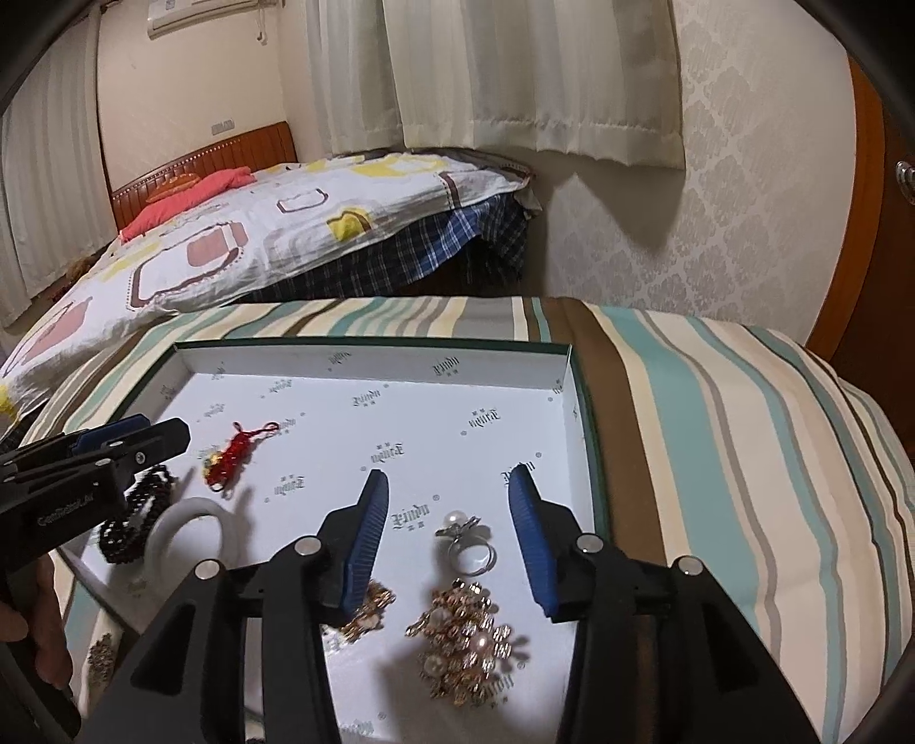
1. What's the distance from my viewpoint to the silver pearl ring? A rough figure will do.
15 cm
